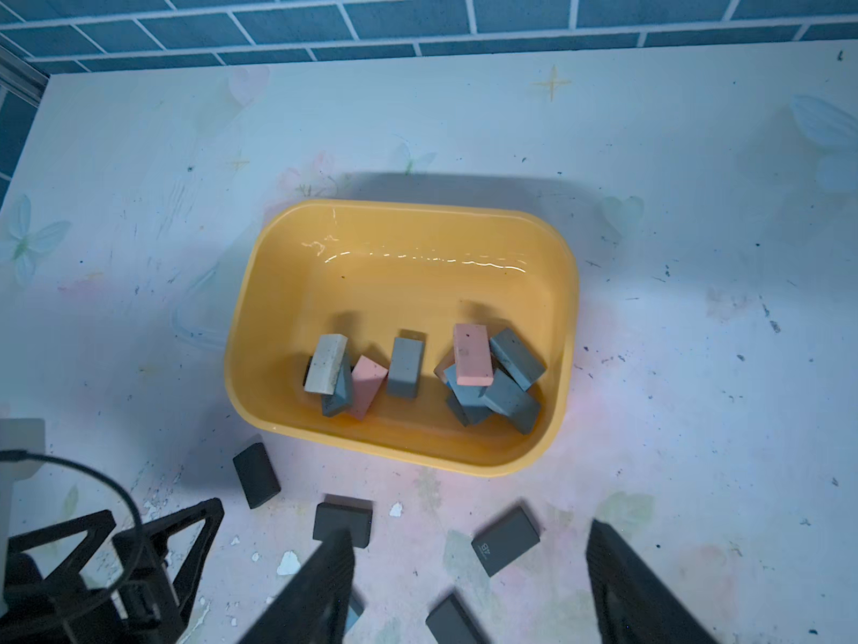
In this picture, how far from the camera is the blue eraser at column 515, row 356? 27.3 centimetres.
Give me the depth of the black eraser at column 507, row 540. 26.2 centimetres.
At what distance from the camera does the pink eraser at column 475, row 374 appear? 25.0 centimetres.
